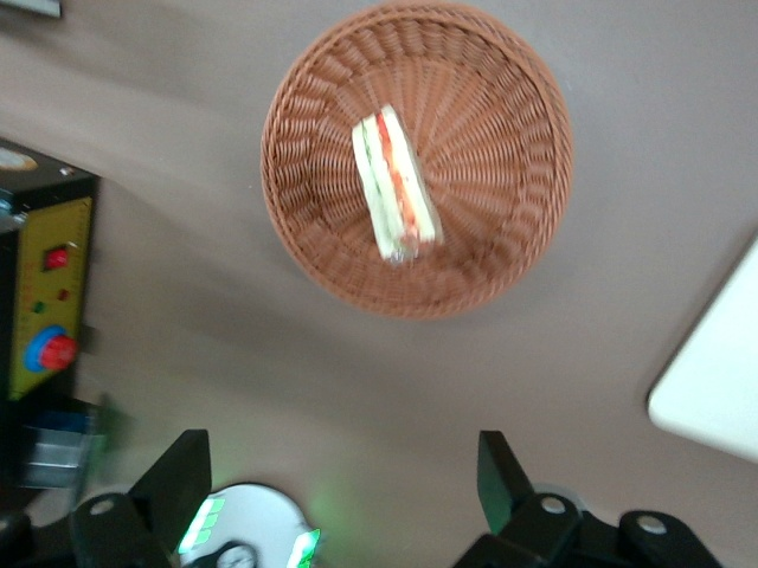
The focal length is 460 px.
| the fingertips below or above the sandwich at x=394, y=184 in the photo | below |
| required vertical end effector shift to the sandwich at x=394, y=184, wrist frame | 0.10 m up |
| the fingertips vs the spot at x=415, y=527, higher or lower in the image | higher |
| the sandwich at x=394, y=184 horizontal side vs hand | right |
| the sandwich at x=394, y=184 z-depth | 0.41 m |
